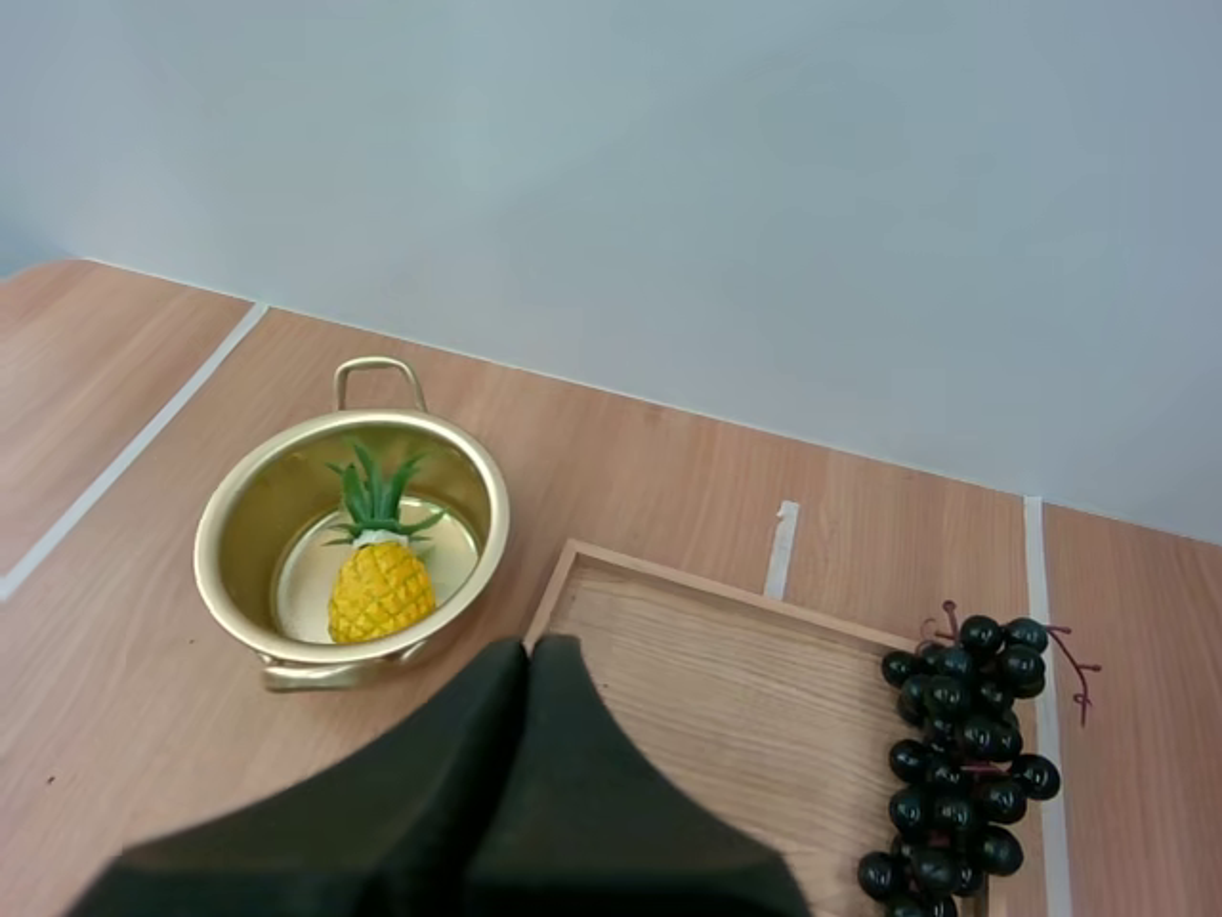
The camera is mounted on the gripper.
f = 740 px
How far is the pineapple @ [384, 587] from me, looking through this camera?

Somewhere near 39.0cm.

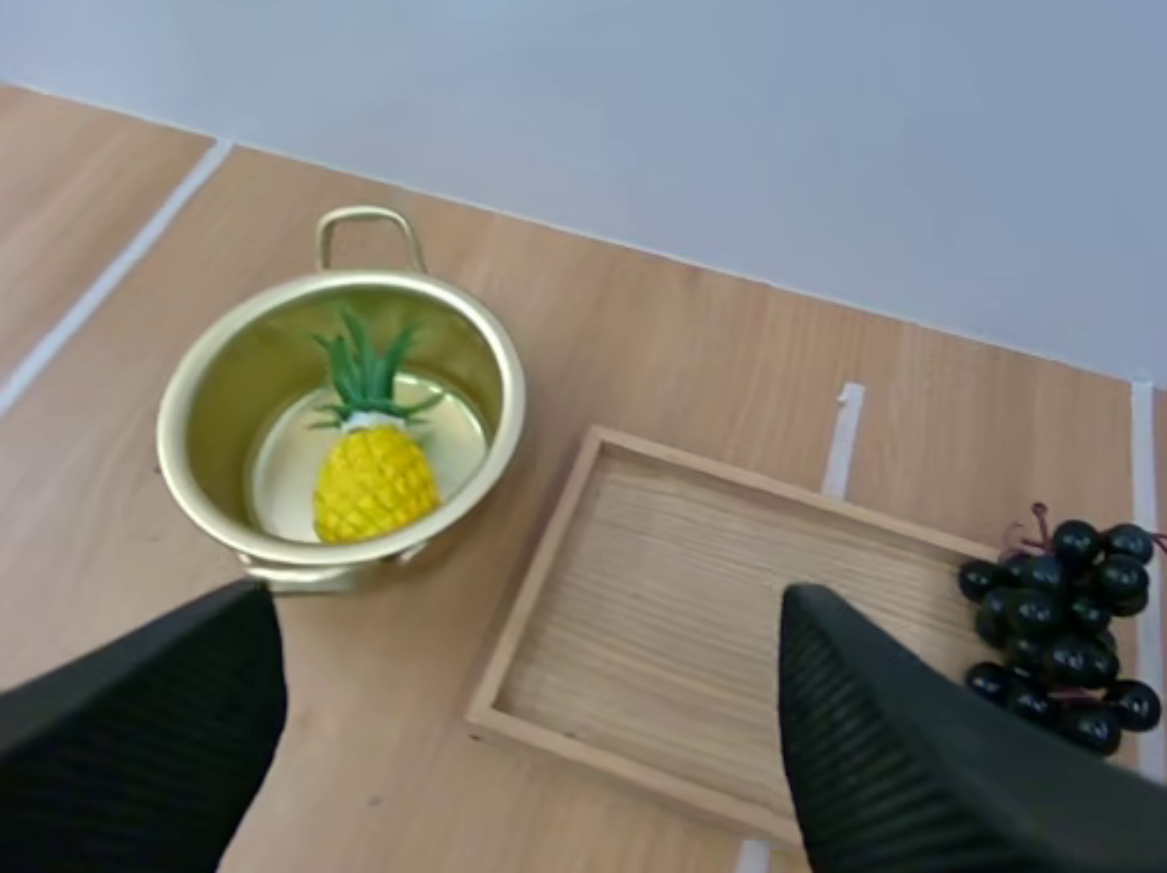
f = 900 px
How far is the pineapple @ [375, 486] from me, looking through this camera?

Somewhere near 40.5cm.

